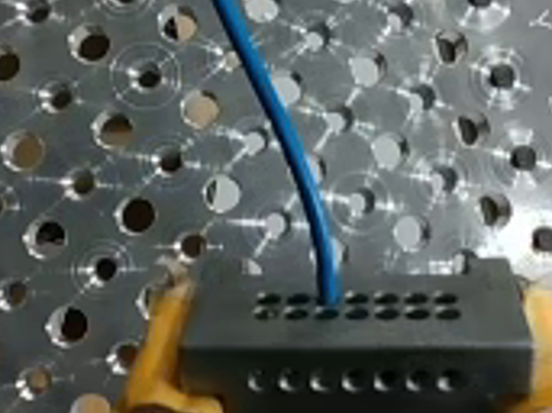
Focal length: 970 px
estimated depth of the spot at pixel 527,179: 9 inches
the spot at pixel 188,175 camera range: 9 inches
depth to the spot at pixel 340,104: 9 inches
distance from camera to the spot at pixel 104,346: 9 inches
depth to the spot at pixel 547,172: 9 inches
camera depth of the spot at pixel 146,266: 9 inches
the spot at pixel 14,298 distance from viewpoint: 9 inches
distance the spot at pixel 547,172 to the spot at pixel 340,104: 2 inches
